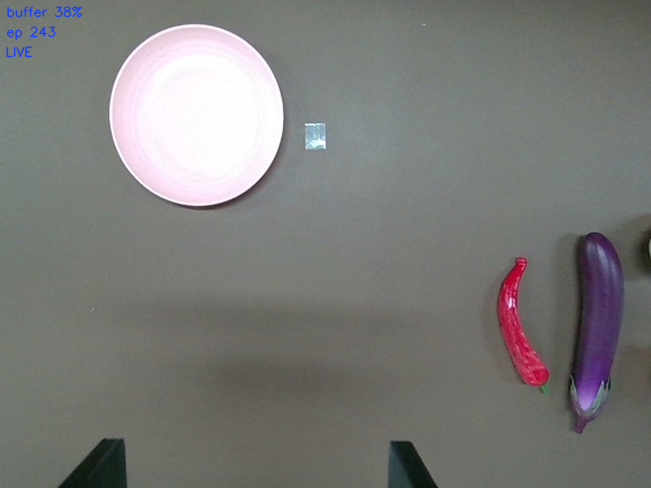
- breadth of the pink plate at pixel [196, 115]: 20 cm
